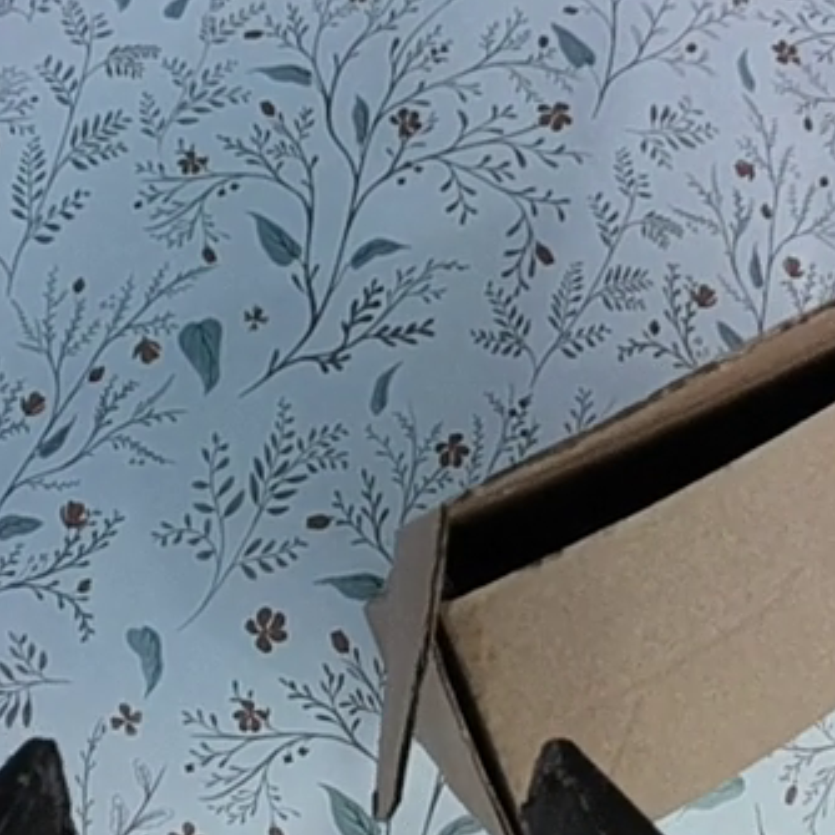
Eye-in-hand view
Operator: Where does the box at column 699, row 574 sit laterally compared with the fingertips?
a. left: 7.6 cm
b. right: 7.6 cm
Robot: b
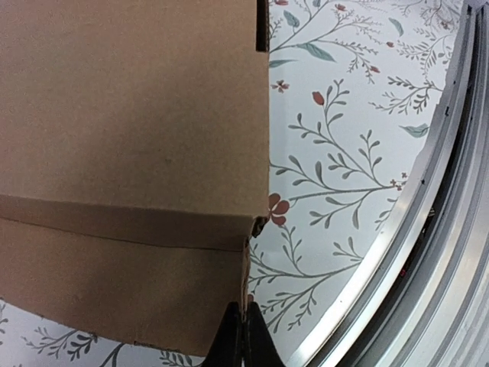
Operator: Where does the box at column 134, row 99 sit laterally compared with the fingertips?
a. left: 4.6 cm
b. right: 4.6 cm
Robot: a
